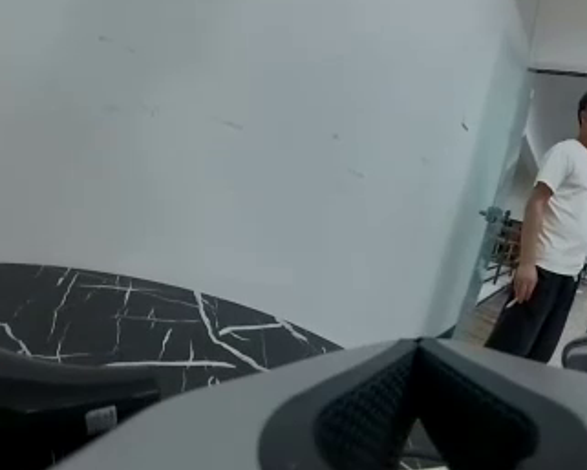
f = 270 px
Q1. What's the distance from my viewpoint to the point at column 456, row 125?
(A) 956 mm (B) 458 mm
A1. A

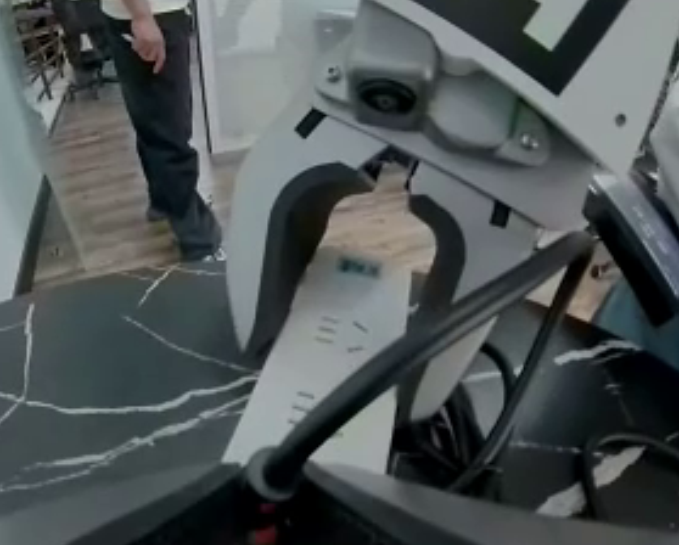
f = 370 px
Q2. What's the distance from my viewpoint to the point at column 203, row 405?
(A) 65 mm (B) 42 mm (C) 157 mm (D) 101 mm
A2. C

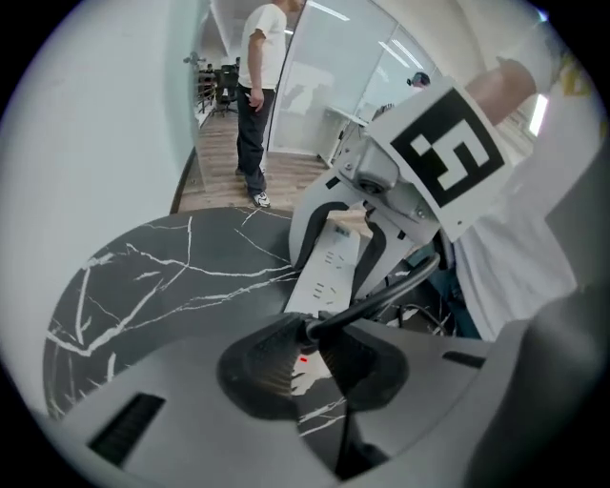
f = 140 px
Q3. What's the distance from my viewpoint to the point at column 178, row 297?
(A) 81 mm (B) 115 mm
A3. B

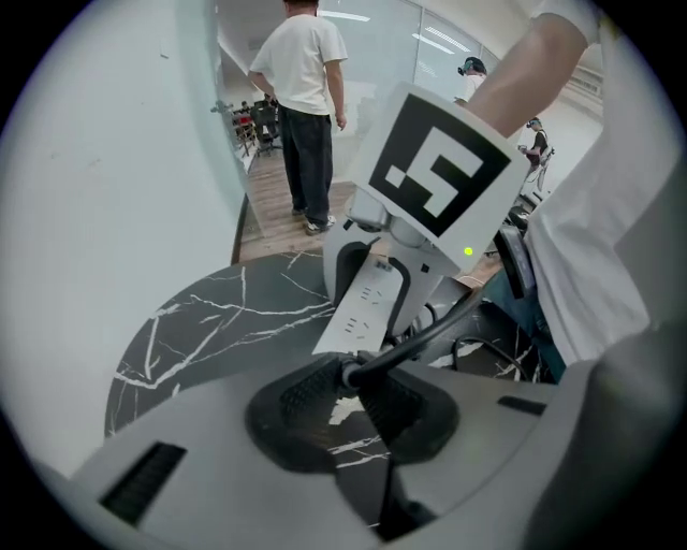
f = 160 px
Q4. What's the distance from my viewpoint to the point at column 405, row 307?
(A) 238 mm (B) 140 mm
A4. B

